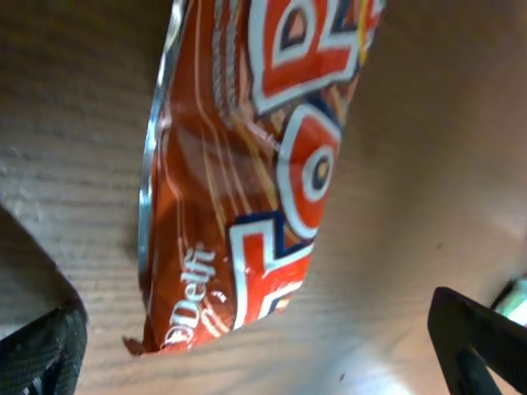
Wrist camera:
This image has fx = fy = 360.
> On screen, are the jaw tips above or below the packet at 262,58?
The jaw tips appear below the packet at 262,58 in the 2D image.
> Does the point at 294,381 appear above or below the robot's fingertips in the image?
The point at 294,381 appears below the robot's fingertips in the image.
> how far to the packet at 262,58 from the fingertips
I estimate 6.7 cm.
